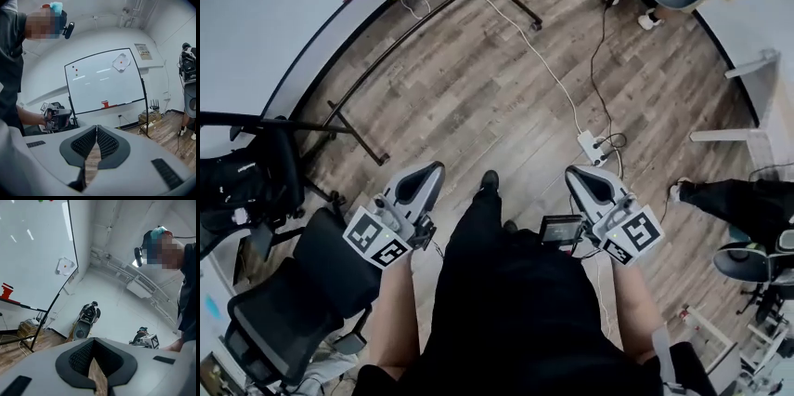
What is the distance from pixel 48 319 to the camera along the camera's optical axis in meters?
1.68

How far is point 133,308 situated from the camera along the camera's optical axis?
268.6cm

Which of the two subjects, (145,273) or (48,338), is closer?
(48,338)

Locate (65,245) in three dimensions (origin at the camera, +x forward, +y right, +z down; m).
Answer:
(0.593, -0.343, -0.594)

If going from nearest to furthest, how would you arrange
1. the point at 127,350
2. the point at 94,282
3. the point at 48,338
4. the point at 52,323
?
1. the point at 127,350
2. the point at 48,338
3. the point at 52,323
4. the point at 94,282

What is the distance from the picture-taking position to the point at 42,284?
0.56 meters

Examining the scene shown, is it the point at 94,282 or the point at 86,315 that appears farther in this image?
the point at 94,282

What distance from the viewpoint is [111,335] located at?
2.25 metres

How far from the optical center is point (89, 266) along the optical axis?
9.418ft

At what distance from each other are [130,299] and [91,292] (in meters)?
1.72

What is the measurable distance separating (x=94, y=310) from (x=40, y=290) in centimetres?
115.8

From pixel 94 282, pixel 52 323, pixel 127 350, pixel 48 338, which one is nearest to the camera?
pixel 127 350

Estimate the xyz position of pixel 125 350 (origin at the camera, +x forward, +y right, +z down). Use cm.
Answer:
(6.0, 3.3, 6.0)

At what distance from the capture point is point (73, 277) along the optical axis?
6.633 ft

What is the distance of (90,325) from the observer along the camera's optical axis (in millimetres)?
1402

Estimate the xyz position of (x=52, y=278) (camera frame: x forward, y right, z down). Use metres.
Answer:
(0.678, -0.526, -0.240)

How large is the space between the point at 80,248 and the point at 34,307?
1.78m

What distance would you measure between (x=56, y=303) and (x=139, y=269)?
2.96m

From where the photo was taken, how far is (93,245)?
6.340ft

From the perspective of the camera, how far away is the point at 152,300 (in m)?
2.60

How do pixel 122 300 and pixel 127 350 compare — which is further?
pixel 122 300

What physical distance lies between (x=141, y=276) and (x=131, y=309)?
1.35m

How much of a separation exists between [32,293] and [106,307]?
2.28 metres
